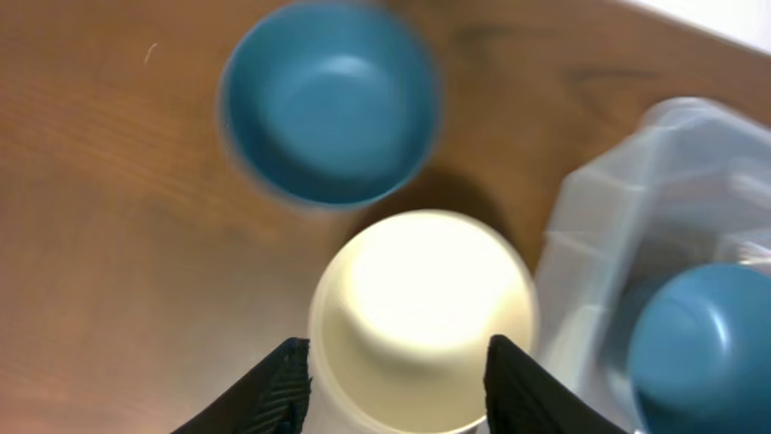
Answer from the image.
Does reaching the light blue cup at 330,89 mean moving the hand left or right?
Left.
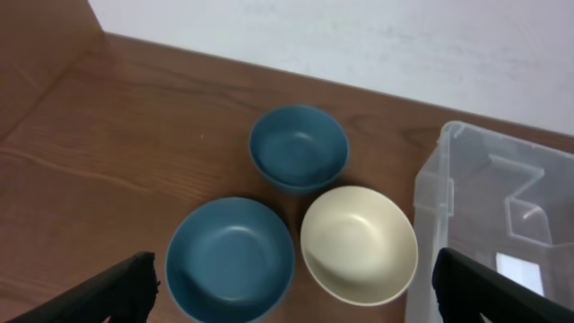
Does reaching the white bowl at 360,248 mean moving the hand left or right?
Right.
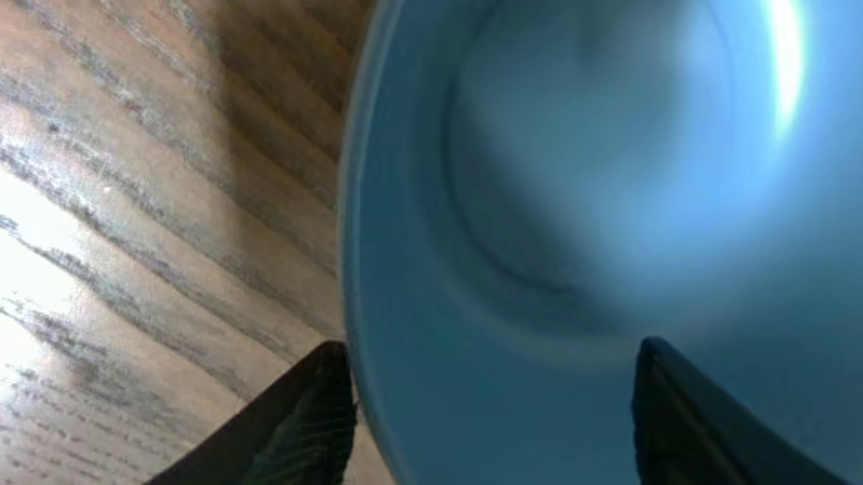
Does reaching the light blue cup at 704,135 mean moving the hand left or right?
Right.
